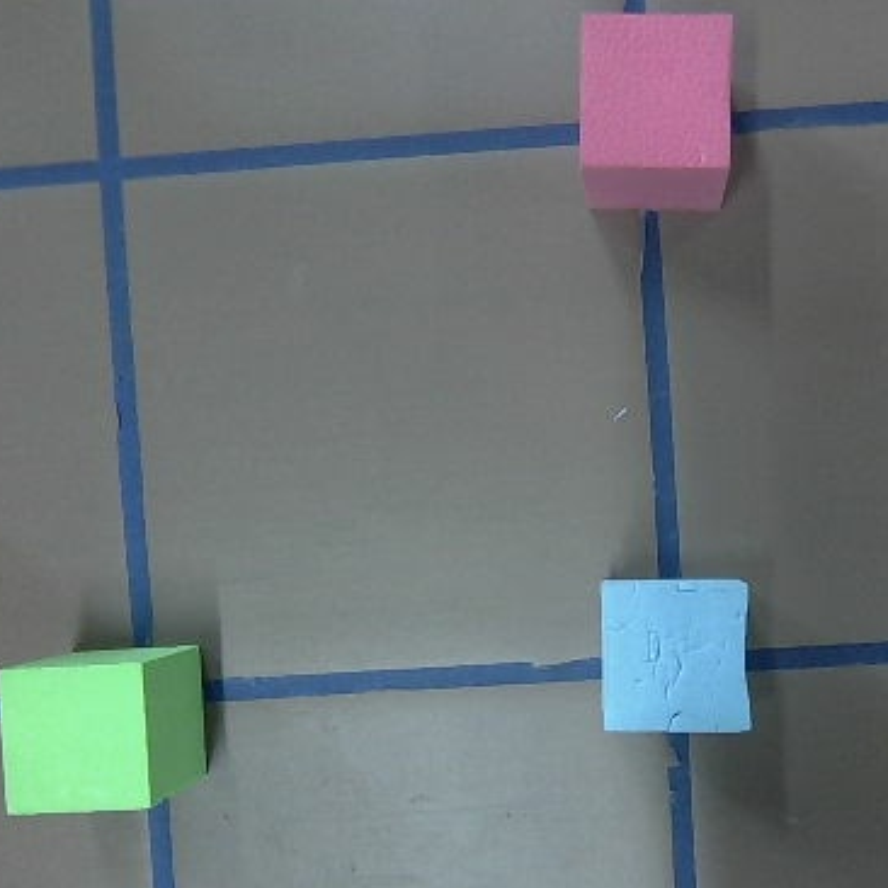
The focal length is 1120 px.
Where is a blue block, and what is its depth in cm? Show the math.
Location: (673, 636)
Edges: (676, 581), (676, 731)
Span in pixels = 731 - 581 = 150 px
Real span ≈ 6.0 cm
Depth = focal length · real span / span in pixels = 1120 · 6.0 / 150 = 44.8 cm
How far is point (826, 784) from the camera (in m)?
0.509
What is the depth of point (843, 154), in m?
0.496
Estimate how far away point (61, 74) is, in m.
0.507
